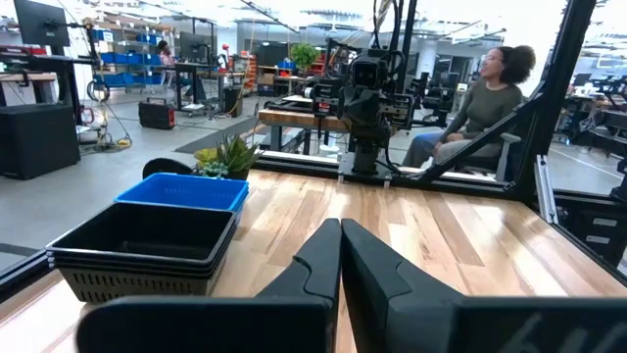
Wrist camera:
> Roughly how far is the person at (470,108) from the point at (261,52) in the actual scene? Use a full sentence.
The person at (470,108) and the point at (261,52) are 3.73 m apart.
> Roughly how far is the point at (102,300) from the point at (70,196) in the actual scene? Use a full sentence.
The point at (102,300) and the point at (70,196) are 2.76 m apart.
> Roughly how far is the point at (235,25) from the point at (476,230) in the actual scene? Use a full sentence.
The point at (235,25) and the point at (476,230) are 5.00 m apart.
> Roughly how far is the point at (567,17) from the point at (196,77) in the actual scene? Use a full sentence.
The point at (567,17) and the point at (196,77) are 5.07 m apart.
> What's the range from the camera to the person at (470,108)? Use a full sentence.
Judging by eye, the person at (470,108) is 1.79 m from the camera.
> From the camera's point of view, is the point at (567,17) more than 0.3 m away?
yes
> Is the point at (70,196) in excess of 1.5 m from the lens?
yes
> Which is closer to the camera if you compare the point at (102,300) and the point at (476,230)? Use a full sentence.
In the depth comparison of the point at (102,300) and the point at (476,230), the closer one is the point at (102,300).
